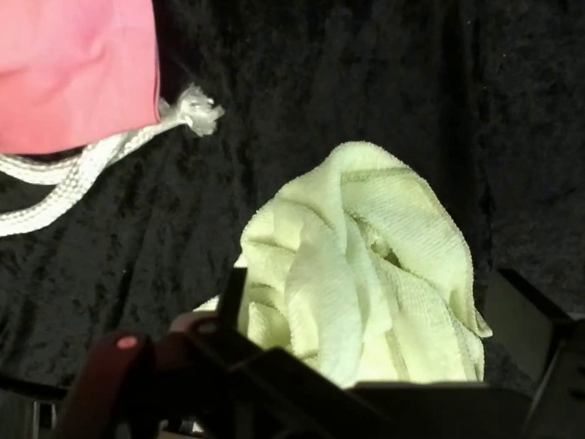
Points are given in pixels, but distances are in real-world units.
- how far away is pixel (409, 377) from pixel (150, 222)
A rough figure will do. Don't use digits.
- eighteen centimetres
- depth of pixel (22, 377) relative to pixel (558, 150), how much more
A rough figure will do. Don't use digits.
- six centimetres
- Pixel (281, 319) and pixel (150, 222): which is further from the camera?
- pixel (150, 222)
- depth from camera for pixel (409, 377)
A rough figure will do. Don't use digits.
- twenty-five centimetres
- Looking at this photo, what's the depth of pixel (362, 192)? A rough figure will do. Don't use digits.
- twenty-five centimetres
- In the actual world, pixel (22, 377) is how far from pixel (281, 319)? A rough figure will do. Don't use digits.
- twenty-two centimetres
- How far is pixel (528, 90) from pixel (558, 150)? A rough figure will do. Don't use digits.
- four centimetres
